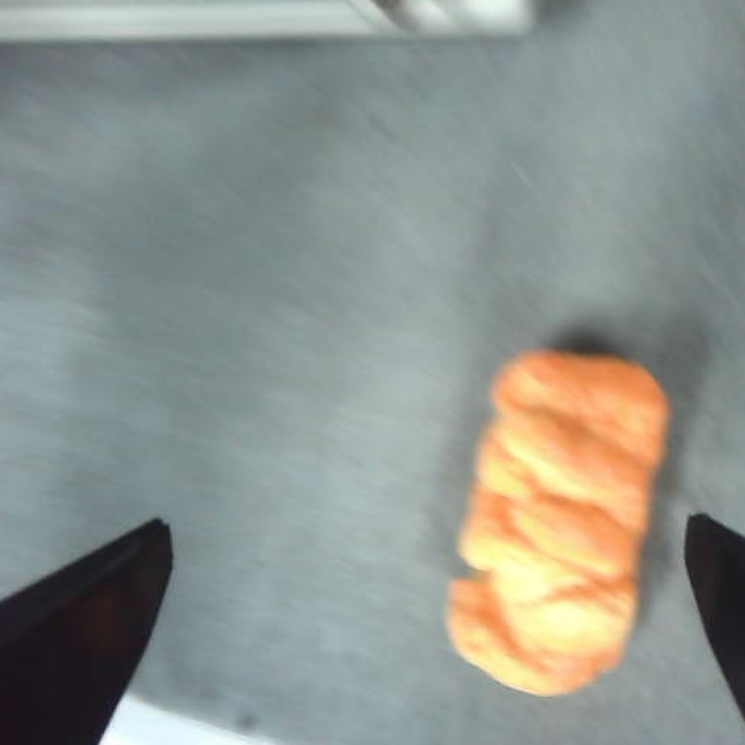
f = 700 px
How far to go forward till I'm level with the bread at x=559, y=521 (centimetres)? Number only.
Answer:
8.1
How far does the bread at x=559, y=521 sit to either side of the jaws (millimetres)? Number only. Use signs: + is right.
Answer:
+40
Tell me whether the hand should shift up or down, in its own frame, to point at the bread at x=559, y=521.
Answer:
down
